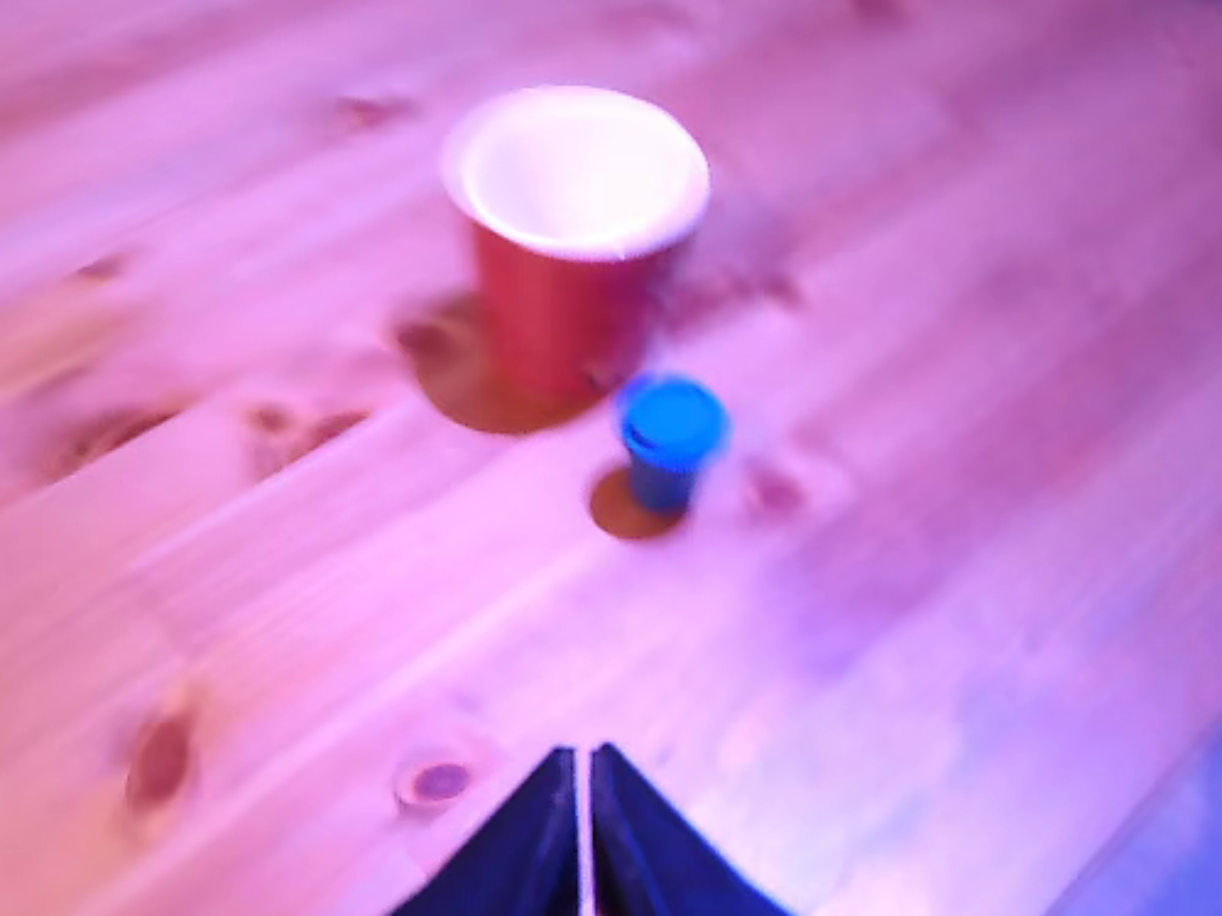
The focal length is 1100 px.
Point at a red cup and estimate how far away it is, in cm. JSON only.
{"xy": [581, 184], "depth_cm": 41.9}
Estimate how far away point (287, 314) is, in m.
0.443
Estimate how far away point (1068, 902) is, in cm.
32.0
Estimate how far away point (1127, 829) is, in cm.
33.2
